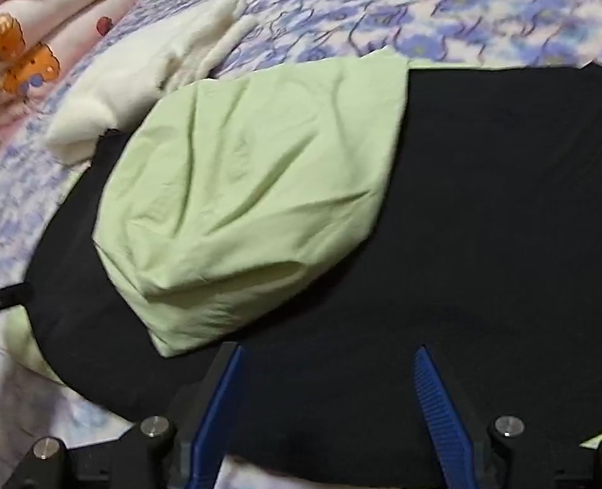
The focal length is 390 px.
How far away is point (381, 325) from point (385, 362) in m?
0.02

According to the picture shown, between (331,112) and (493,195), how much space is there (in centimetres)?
11.8

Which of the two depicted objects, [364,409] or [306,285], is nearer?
[364,409]

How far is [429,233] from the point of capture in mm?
204

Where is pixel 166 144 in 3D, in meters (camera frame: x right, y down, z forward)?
(-0.116, -0.086, 0.313)

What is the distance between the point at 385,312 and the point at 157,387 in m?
0.15

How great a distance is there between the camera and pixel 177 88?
401 mm

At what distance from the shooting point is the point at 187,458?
0.230 ft

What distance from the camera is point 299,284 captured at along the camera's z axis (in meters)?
0.20

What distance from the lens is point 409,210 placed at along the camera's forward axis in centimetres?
21.6

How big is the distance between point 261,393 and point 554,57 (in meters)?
0.34

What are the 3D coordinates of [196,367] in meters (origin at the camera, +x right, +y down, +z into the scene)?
(-0.064, 0.073, 0.220)

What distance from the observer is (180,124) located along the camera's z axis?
32.1 cm

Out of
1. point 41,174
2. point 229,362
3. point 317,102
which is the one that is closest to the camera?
point 229,362

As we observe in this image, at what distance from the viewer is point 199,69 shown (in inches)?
16.96

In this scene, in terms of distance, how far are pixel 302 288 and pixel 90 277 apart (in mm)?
209

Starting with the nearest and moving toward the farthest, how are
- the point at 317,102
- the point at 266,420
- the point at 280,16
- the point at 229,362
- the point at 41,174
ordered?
1. the point at 229,362
2. the point at 266,420
3. the point at 317,102
4. the point at 280,16
5. the point at 41,174

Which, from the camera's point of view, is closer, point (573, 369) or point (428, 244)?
point (573, 369)

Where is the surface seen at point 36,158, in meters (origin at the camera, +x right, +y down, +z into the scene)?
(-0.516, -0.167, 0.613)

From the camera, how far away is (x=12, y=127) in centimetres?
97.8

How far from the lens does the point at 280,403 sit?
7.53 inches

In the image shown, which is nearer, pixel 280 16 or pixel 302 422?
pixel 302 422

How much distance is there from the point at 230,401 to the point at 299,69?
28.4 centimetres
